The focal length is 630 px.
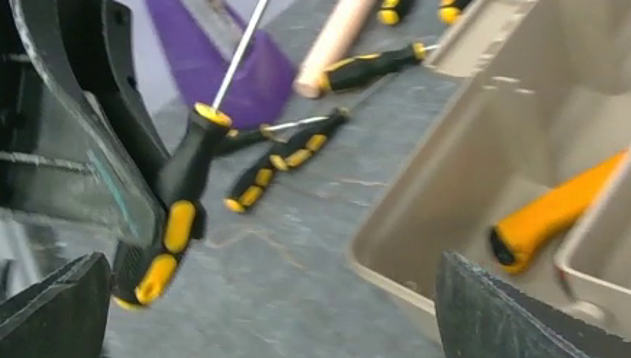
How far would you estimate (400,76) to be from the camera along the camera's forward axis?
63.5 cm

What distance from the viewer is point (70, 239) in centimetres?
68.4

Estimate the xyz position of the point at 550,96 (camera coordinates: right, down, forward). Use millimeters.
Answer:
(179, -63, 490)

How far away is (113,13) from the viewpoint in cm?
27.9

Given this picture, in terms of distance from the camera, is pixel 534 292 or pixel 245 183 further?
pixel 245 183

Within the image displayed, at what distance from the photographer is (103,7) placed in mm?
272

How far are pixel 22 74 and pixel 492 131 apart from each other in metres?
0.32

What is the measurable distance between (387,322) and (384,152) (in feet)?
0.56

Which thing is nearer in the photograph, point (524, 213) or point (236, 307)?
point (524, 213)

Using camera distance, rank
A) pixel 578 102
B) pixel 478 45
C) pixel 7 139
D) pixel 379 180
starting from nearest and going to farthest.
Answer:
1. pixel 7 139
2. pixel 478 45
3. pixel 578 102
4. pixel 379 180

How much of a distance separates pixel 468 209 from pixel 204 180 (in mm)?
269

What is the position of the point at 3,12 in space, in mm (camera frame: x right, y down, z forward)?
(-120, -64, 234)

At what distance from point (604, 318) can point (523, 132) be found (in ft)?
0.68

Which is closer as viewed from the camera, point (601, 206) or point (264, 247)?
point (601, 206)

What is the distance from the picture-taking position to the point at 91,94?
268 mm

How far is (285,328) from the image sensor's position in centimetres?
49.5

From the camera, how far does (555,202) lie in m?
0.44

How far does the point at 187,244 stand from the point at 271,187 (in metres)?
0.37

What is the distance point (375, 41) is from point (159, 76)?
30.6 cm

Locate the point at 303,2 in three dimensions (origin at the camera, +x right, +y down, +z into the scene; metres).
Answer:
(-0.017, -0.224, 0.799)

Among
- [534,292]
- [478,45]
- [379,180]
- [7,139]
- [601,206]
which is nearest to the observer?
[7,139]

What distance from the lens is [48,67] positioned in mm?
228

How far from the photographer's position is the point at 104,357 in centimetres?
55.1
